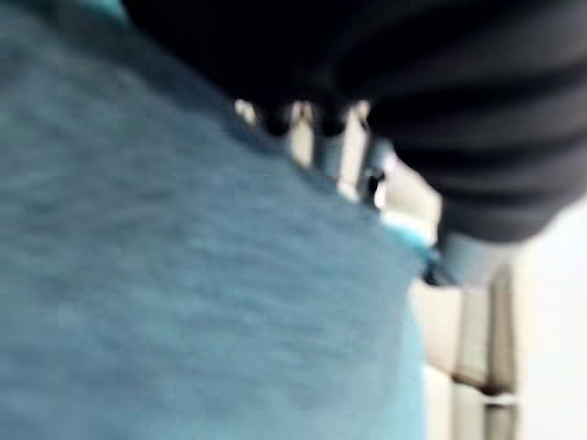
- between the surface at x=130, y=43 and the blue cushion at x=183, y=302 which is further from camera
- The more distant is the surface at x=130, y=43.
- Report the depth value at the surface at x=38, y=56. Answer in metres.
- It's about 0.067 m away.
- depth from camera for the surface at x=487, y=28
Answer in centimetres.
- Approximately 6.8 cm.
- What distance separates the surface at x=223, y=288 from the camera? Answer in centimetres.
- The depth is 6.3 cm.
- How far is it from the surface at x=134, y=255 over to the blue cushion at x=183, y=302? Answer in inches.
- I get 0.6 in.
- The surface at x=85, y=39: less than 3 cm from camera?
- No
